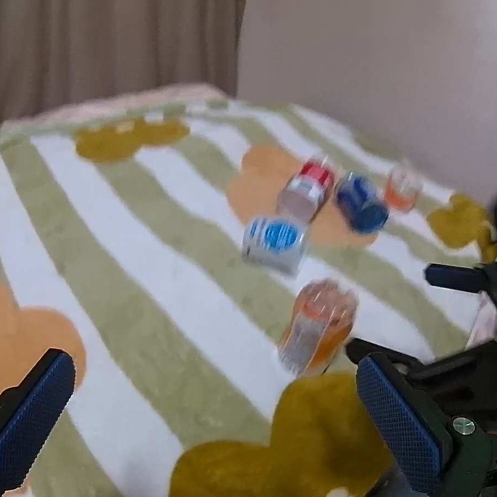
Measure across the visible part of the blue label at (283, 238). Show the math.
True size ≈ 4.0 cm
Edges: (264, 233), (296, 242)
Apparent size = √((296 − 264)² + (242 − 233)²) = 33 px
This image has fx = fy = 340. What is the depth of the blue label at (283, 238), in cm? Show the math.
Distance from the camera = focal length × true size ÷ apparent size = 340 × 4.0 ÷ 33 = 41.2 cm
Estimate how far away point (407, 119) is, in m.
0.767
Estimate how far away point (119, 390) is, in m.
0.284
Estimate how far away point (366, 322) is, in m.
0.359
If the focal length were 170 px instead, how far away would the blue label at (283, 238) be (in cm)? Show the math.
Distance from the camera = focal length × true size ÷ apparent size = 170 × 4.0 ÷ 33 = 20.6 cm
